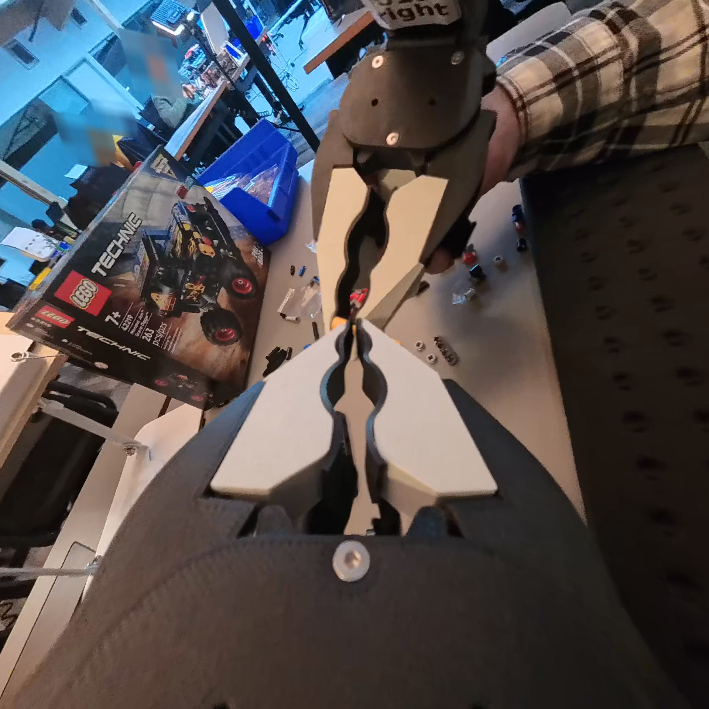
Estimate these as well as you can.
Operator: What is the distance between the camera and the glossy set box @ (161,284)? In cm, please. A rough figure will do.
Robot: 31 cm from the camera.
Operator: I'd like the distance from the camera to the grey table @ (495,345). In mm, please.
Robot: The grey table @ (495,345) sits about 221 mm away.
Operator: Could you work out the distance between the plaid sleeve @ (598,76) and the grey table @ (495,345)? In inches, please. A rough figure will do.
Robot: About 7 in.
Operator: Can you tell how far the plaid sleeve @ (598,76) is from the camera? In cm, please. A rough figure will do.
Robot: It's roughly 18 cm from the lens.
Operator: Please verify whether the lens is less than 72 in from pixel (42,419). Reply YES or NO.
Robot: YES.
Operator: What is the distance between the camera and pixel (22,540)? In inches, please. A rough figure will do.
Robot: About 39 in from the camera.
